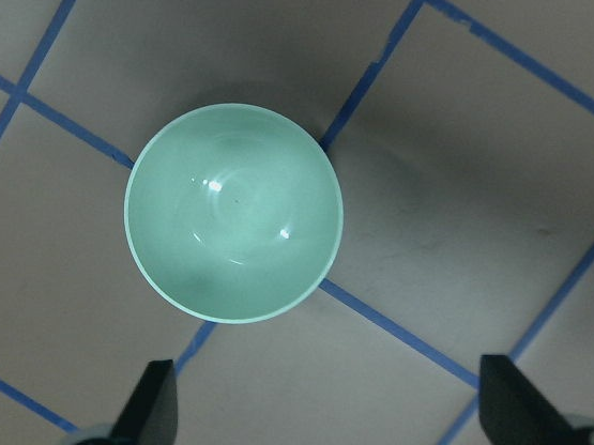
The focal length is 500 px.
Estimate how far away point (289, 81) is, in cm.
38.4
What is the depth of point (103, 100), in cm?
39.3
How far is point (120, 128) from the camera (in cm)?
39.7
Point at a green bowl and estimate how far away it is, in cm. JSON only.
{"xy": [234, 212], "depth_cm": 38.3}
